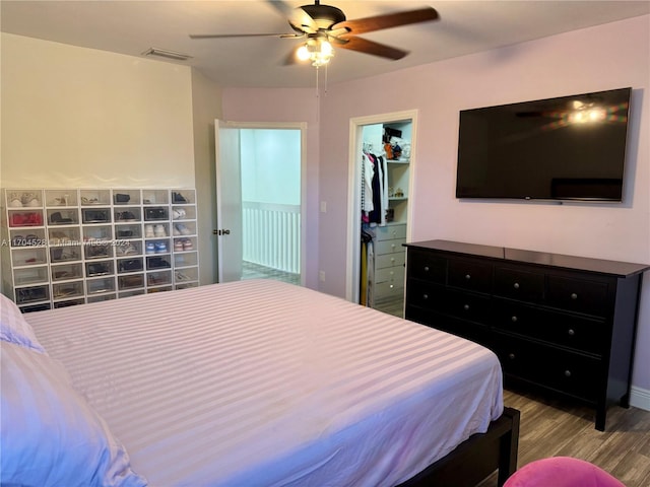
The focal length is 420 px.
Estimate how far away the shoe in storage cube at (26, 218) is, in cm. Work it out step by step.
Opposite edges: (8, 219), (43, 217)
Physical size ≈ 24.3 cm
Size in the image = √((43 - 8)² + (219 - 217)²) = 35 px
Distance = focal length · physical size / size in the image = 420 · 24.3 / 35 = 291.6 cm
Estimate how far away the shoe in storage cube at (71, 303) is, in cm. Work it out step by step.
Opposite edges: (53, 305), (84, 300)
Physical size ≈ 24.4 cm
Size in the image = √((84 - 53)² + (305 - 300)²) = 31 px
Distance = focal length · physical size / size in the image = 420 · 24.4 / 31 = 330.6 cm
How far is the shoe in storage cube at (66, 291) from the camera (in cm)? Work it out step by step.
Opposite edges: (52, 292), (83, 288)
Physical size ≈ 24.3 cm
Size in the image = √((83 - 52)² + (292 - 288)²) = 31 px
Distance = focal length · physical size / size in the image = 420 · 24.3 / 31 = 329.2 cm
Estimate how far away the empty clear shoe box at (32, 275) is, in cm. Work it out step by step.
Opposite edges: (13, 277), (47, 274)
Physical size ≈ 25.2 cm
Size in the image = √((47 - 13)² + (277 - 274)²) = 34 px
Distance = focal length · physical size / size in the image = 420 · 25.2 / 34 = 311.3 cm
